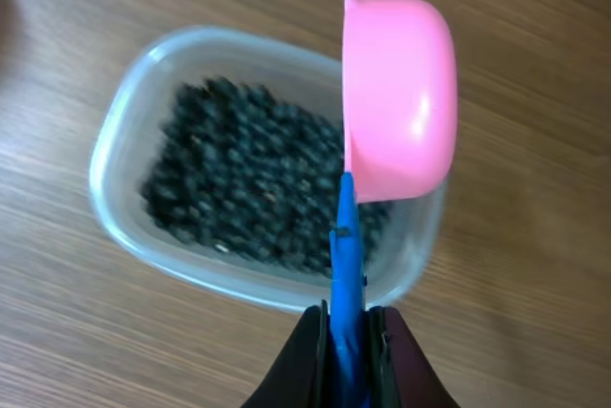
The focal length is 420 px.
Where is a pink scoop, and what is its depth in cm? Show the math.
Position in the image: (398, 51)
Opposite edges: (344, 98), (456, 98)
Size in the image = 456 − 344 = 112 px
Real size ≈ 3.5 cm
Distance = focal length × real size / size in the image = 420 × 3.5 / 112 = 13.1 cm
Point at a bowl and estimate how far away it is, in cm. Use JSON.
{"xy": [200, 54], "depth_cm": 20.8}
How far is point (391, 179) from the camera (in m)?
0.14
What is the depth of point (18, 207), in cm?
24.2
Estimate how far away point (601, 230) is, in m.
0.31
